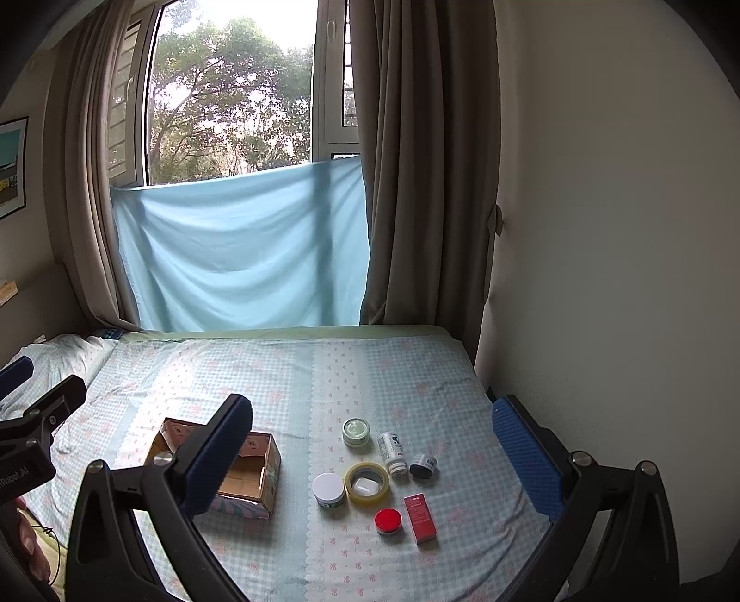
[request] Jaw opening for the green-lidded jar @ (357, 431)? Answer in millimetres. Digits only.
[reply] 70
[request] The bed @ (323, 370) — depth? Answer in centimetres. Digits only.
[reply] 88.4
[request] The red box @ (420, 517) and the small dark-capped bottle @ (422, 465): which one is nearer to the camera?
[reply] red box
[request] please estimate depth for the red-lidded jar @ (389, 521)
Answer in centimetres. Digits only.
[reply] 45.1
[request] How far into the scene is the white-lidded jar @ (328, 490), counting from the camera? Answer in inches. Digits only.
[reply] 19.8
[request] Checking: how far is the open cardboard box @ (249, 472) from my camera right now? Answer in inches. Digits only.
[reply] 22.1
